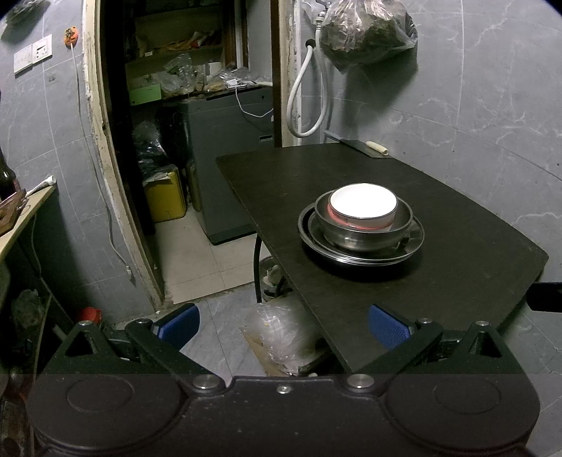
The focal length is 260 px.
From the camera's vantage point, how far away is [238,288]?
1.326 meters

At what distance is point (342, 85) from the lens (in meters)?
0.811

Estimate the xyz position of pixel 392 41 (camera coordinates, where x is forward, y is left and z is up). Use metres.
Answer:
(0.468, -0.266, 0.495)

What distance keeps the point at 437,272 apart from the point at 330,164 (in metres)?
0.413

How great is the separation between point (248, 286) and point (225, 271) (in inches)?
7.04

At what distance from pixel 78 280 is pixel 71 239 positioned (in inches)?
7.94

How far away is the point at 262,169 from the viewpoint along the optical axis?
0.606 metres

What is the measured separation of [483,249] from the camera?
0.344 meters

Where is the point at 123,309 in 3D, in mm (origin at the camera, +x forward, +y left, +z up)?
(1075, 783, -325)

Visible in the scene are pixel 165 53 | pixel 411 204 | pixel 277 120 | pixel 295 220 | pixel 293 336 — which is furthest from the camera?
pixel 165 53

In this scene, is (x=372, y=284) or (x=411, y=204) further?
(x=411, y=204)

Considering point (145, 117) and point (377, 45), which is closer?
point (377, 45)

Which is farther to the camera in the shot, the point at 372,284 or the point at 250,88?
the point at 250,88

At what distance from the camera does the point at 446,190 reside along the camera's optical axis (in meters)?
0.535

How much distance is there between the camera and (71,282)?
2.837ft

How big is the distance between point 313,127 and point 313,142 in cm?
11.6

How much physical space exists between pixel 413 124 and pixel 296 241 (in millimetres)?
520

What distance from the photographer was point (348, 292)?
287mm

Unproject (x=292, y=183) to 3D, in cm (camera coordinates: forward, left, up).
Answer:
(53.7, -1.6, 12.1)

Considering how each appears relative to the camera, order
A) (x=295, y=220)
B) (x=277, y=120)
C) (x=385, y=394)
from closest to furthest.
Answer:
(x=385, y=394) < (x=295, y=220) < (x=277, y=120)

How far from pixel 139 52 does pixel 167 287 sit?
1.740m

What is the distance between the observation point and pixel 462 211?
0.452 m

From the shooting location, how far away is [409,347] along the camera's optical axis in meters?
0.069
